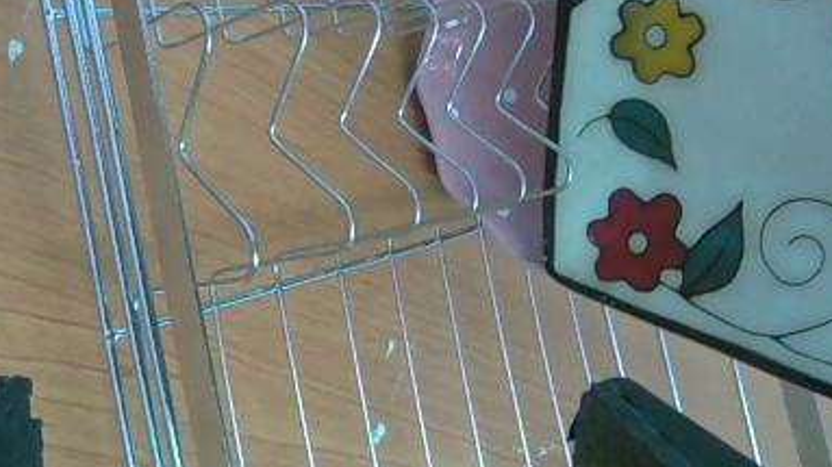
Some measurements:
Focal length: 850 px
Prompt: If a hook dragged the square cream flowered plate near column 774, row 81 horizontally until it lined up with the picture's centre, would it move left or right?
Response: left

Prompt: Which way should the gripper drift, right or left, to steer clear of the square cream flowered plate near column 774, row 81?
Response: left

